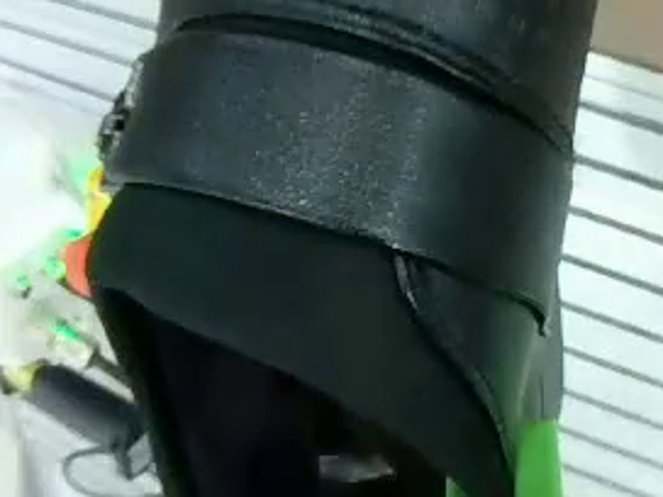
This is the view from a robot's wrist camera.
Question: Tell me the distance from the viewpoint to the surface at column 469, row 271. Use a full sentence.
Answer: The camera sees the surface at column 469, row 271 at a depth of 10.7 centimeters.

Question: How much extra distance from the camera does the surface at column 608, row 15 have compared with the surface at column 408, row 220? Use a full sentence.
Answer: How much farther the surface at column 608, row 15 is than the surface at column 408, row 220 from the camera: 15.7 centimeters.

Question: For my depth test, please say which of the surface at column 145, row 476 and the surface at column 252, row 147 is the farther object. Use a full sentence.
Answer: As for the surface at column 145, row 476 and the surface at column 252, row 147, the farther away is the surface at column 145, row 476.

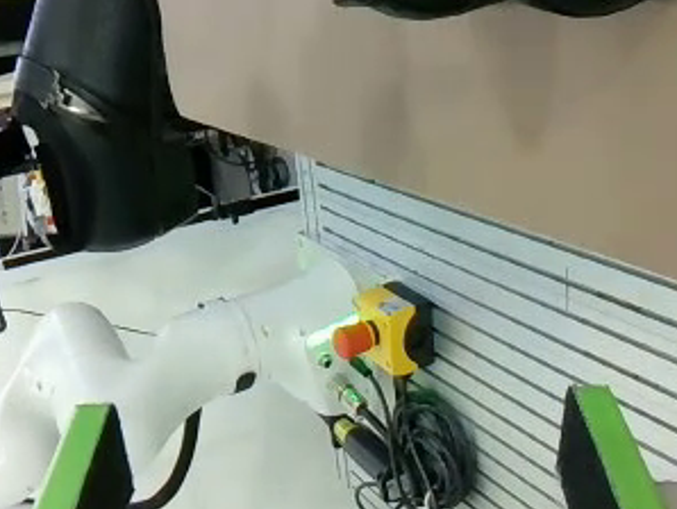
Question: Tell me the distance from the viewpoint to the surface at column 169, row 260. Use a full sentence.
Answer: The camera sees the surface at column 169, row 260 at a depth of 132.2 centimeters.

Question: How much extra distance from the camera does the surface at column 435, row 491 have compared with the surface at column 587, row 226? Use a full sentence.
Answer: How much farther the surface at column 435, row 491 is than the surface at column 587, row 226 from the camera: 48.9 centimeters.

Question: For my depth test, please say which of the surface at column 514, row 494 and the surface at column 330, row 407 is the farther object. Use a full sentence.
Answer: As for the surface at column 514, row 494 and the surface at column 330, row 407, the farther away is the surface at column 330, row 407.

